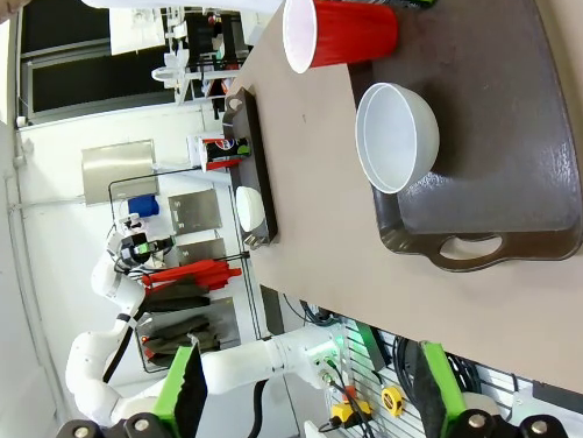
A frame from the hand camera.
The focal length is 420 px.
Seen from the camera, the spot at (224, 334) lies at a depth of 183.9 in.
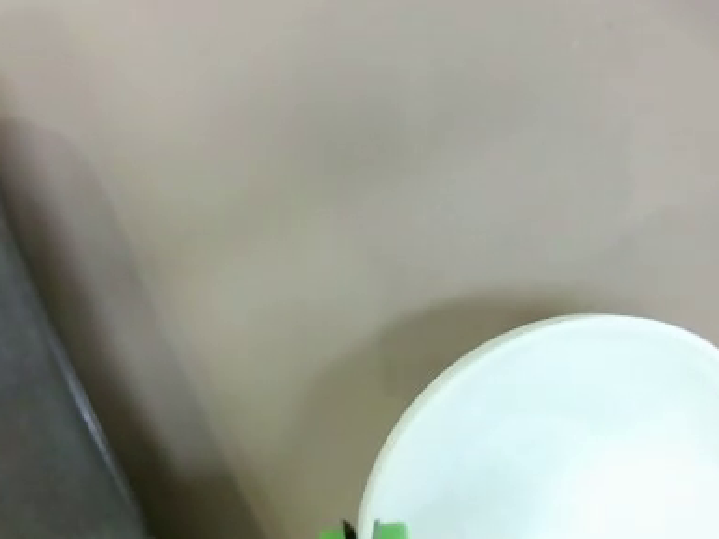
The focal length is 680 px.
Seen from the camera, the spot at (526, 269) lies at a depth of 7.4 in.
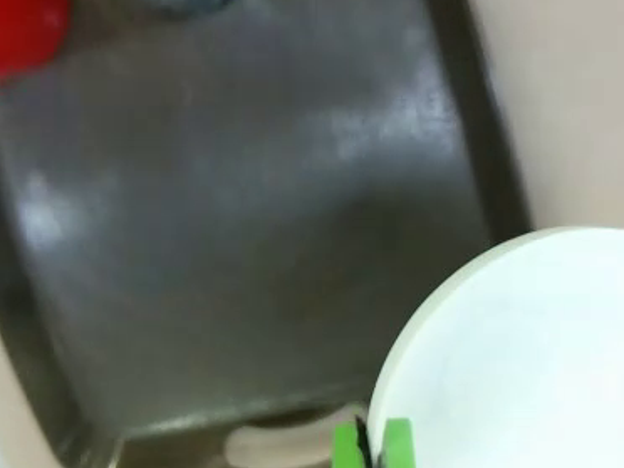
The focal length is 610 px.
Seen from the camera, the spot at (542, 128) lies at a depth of 11.6 in.
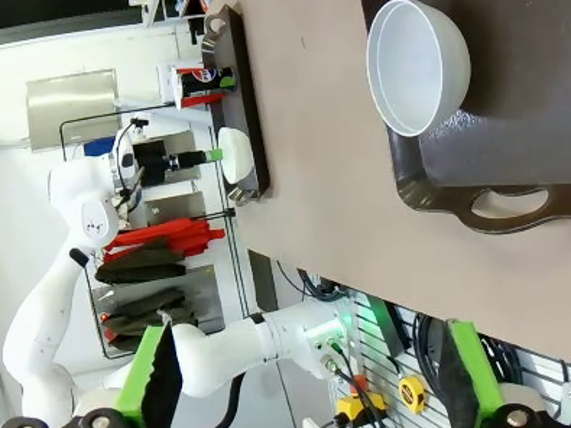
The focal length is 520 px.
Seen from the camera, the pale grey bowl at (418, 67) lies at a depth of 17.5 in.
